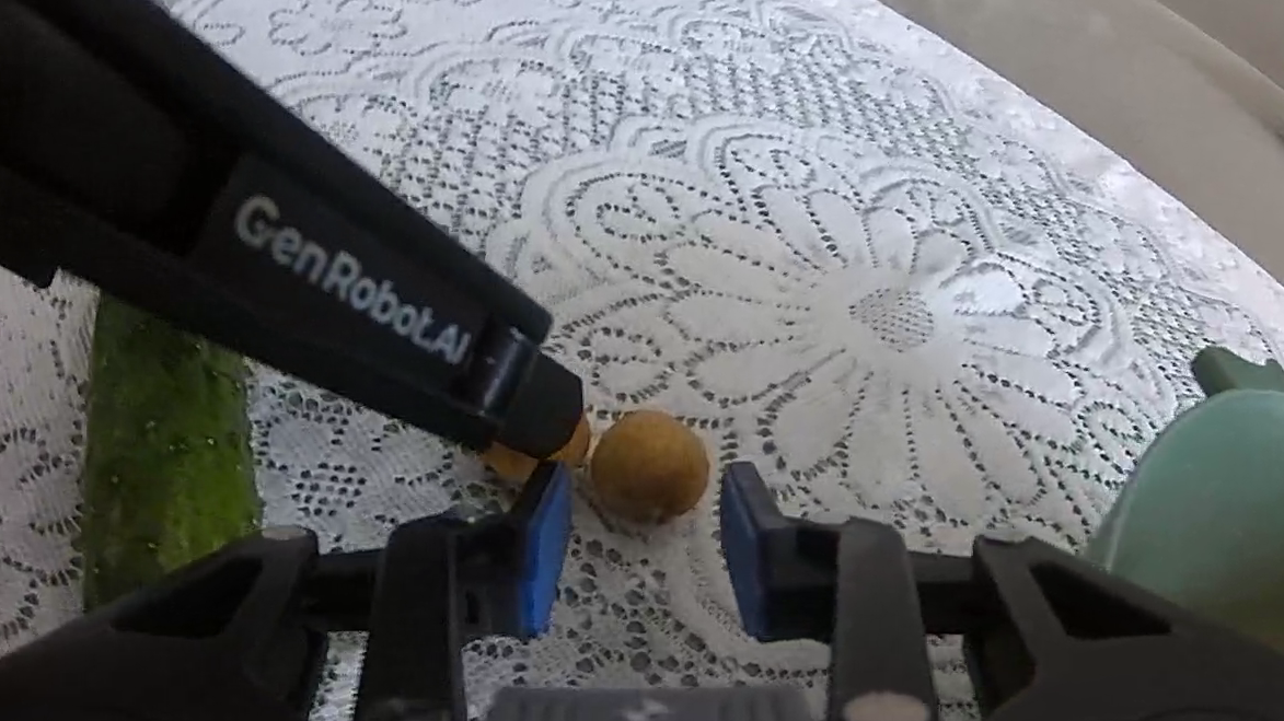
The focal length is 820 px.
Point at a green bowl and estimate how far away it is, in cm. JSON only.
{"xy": [1271, 514], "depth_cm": 15.7}
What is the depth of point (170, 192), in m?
0.051
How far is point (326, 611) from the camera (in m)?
0.083
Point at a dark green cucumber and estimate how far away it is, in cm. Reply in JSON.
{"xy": [170, 489], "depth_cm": 13.0}
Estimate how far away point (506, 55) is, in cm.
34.9
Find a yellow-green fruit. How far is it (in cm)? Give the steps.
Location: (650, 465)
Endpoints: (650, 411), (650, 522)
Size in pixels = 522 - 411 = 111 px
Actual size ≈ 2.6 cm
Distance from the camera = focal length × actual size / size in pixels = 820 × 2.6 / 111 = 19.2 cm
